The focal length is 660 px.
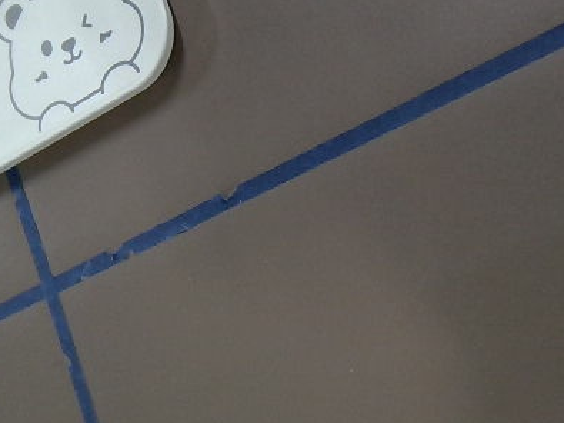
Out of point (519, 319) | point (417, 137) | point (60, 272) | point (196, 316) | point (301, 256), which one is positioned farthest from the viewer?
point (60, 272)

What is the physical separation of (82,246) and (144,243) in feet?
0.144

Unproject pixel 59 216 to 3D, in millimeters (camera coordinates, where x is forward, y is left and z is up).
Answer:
(407, 131, -3)

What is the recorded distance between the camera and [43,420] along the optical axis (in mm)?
408

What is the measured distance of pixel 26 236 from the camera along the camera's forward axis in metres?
0.418

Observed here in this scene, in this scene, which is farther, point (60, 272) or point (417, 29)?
point (60, 272)

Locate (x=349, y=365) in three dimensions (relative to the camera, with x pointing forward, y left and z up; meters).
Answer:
(0.325, -0.033, -0.076)

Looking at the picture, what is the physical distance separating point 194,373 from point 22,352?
4.79 inches

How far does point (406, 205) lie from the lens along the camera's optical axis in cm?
31.5

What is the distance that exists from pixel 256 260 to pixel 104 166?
111 millimetres

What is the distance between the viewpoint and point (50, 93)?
0.409 m

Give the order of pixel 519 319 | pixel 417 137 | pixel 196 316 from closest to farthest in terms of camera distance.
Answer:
pixel 519 319, pixel 417 137, pixel 196 316

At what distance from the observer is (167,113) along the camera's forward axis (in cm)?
37.6

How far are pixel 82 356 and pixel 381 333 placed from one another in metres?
0.184

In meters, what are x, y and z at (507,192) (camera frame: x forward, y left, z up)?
(0.294, -0.103, 0.009)

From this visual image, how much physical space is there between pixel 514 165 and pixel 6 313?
0.315m

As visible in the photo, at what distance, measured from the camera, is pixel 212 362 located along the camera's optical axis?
35.9cm

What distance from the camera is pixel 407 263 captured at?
1.030ft

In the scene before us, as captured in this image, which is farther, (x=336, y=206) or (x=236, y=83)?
(x=236, y=83)

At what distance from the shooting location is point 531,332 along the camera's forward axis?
28.8cm

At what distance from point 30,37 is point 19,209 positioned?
10.4 cm

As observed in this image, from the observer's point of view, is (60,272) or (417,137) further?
(60,272)

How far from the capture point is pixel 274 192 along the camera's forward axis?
0.346 metres
